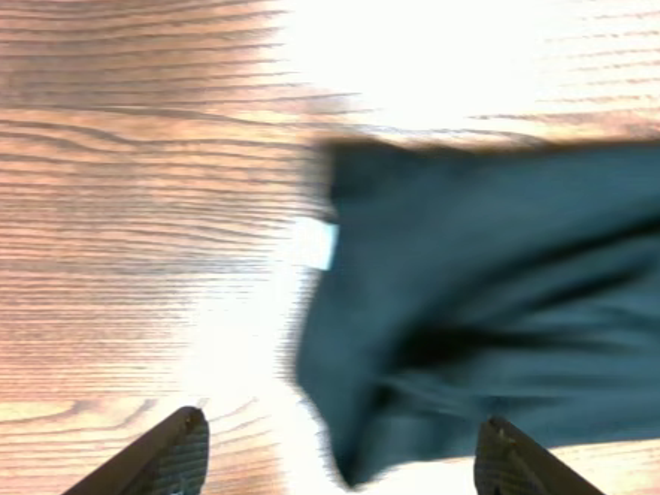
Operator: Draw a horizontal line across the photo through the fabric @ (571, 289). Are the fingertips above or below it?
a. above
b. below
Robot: b.
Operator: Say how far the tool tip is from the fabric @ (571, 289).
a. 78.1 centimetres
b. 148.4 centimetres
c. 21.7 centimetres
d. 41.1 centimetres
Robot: c.
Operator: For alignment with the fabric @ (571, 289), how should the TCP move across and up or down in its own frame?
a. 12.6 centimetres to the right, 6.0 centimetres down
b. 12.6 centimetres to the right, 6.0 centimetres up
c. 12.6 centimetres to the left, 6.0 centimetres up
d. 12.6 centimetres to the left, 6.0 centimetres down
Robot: a.
